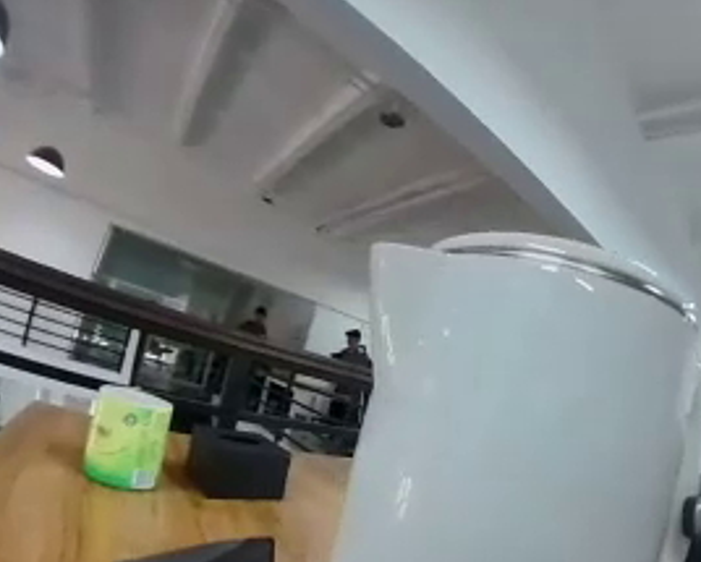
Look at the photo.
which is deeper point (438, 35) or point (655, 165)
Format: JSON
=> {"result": "point (655, 165)"}
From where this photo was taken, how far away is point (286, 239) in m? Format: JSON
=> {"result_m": 7.04}
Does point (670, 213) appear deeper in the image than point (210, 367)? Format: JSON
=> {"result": false}
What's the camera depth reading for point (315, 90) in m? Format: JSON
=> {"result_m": 4.19}
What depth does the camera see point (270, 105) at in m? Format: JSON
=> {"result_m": 4.70}
